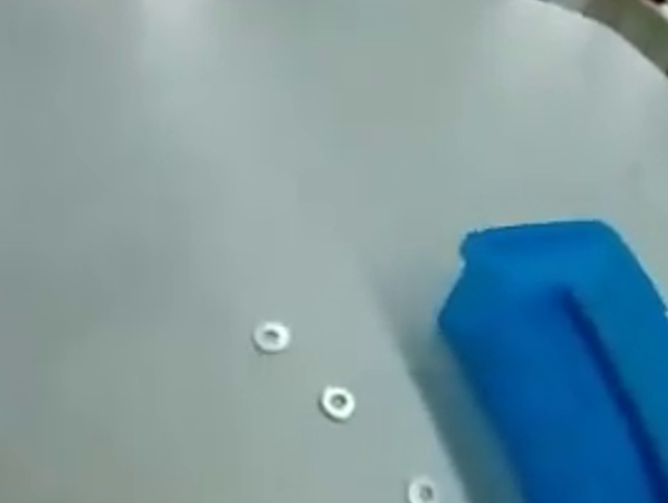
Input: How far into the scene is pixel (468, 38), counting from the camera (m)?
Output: 0.565
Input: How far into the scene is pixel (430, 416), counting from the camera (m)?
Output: 0.227
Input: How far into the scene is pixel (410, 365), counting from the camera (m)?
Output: 0.242
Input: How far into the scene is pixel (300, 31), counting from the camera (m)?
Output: 0.467
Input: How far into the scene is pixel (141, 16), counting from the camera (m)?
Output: 0.447
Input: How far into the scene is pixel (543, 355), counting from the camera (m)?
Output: 0.267
